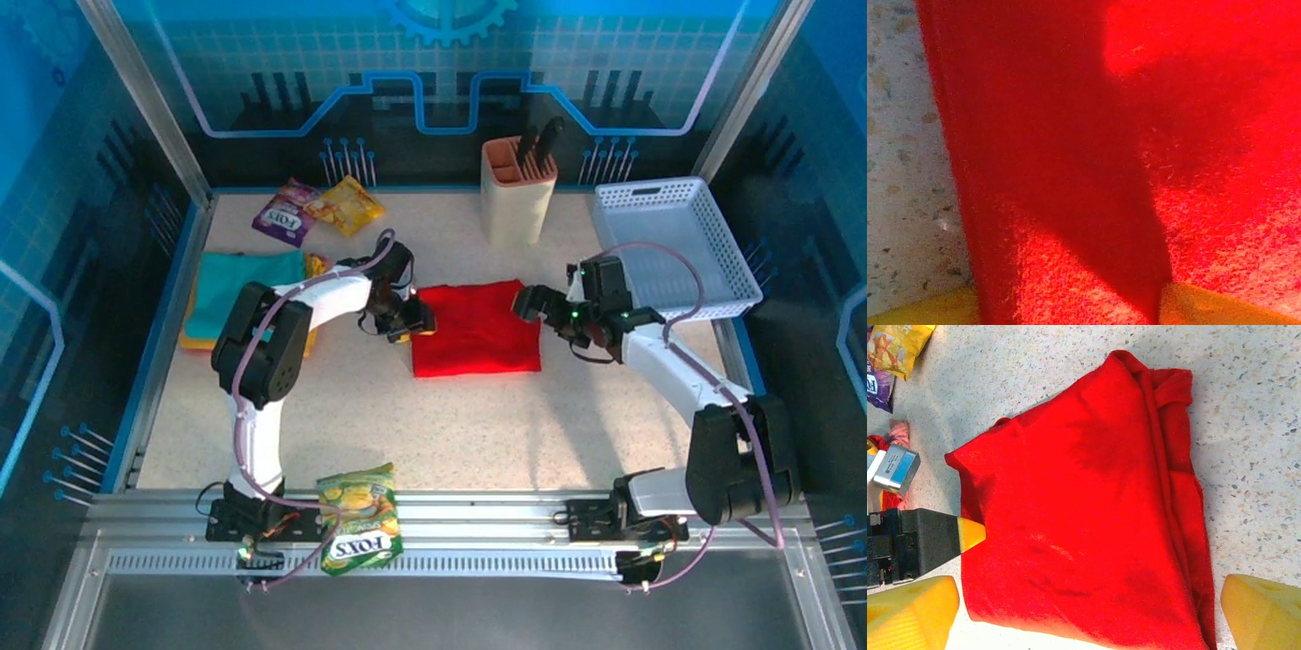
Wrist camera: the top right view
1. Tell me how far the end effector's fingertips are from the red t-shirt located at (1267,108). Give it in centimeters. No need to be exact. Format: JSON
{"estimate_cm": 6}
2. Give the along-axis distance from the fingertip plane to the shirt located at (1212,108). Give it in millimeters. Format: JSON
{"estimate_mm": 8}
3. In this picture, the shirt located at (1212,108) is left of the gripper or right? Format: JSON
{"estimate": "right"}
